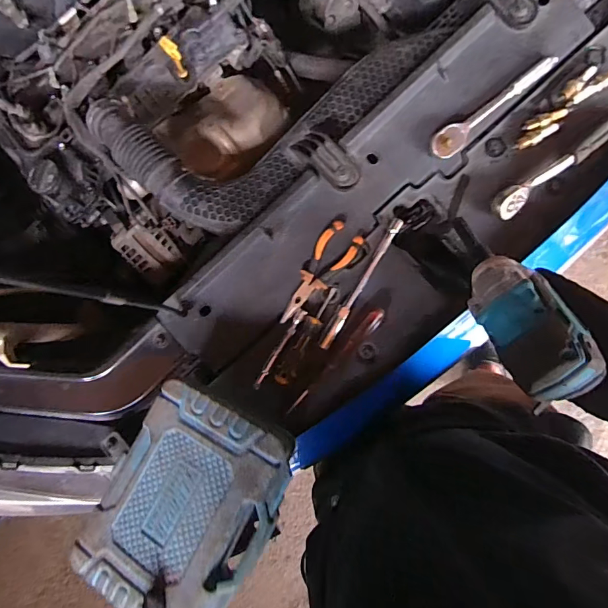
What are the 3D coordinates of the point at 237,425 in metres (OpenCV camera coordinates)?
(-0.075, 0.135, 0.458)

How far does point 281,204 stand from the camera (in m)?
0.581

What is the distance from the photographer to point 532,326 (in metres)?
0.328

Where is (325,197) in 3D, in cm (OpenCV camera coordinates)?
(2.9, -14.7, 58.4)

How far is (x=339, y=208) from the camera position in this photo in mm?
586

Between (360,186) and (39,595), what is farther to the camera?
(39,595)

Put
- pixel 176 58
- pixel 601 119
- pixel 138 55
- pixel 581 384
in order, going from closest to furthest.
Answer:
pixel 581 384
pixel 601 119
pixel 176 58
pixel 138 55

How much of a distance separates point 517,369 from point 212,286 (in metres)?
0.391

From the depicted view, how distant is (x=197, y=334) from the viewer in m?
0.579

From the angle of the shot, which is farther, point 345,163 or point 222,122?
point 222,122

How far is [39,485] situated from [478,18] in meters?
0.885

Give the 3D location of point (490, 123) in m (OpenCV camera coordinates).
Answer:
(0.249, -0.242, 0.575)

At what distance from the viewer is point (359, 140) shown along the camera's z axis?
22.64 inches

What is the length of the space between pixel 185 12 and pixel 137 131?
261 millimetres

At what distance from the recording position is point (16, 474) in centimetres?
57.2

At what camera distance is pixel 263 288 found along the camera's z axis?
0.583 metres

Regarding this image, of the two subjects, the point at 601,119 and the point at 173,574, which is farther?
the point at 601,119

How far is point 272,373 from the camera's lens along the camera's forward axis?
0.569 metres

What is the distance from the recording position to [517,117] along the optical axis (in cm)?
57.2

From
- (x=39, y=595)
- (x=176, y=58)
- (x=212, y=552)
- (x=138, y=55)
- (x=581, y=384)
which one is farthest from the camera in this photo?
(x=39, y=595)

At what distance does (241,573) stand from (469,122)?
611mm

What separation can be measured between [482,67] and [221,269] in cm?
44.1

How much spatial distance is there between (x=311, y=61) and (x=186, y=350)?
1.986 feet
